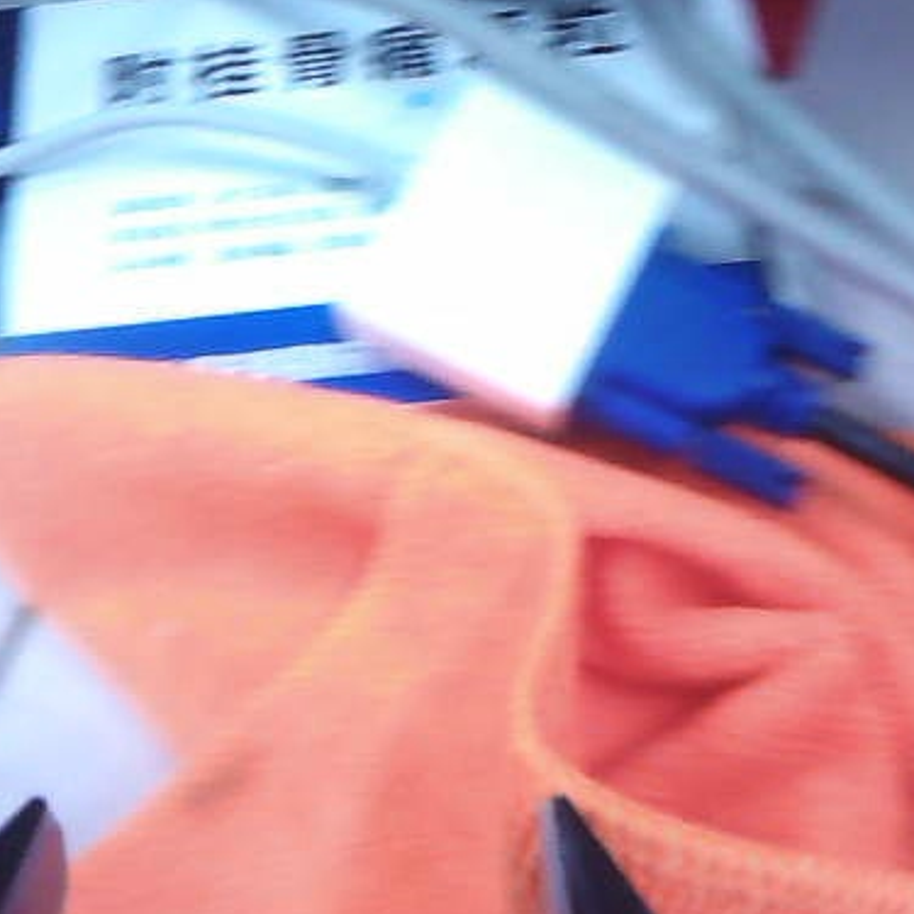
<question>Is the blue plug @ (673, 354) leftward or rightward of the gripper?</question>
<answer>Right</answer>
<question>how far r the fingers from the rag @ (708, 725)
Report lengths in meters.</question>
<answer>0.086 m</answer>
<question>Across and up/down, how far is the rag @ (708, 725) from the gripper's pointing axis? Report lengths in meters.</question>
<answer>0.052 m right / 0.046 m down</answer>
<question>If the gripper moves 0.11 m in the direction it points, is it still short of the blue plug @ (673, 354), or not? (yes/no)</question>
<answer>No</answer>
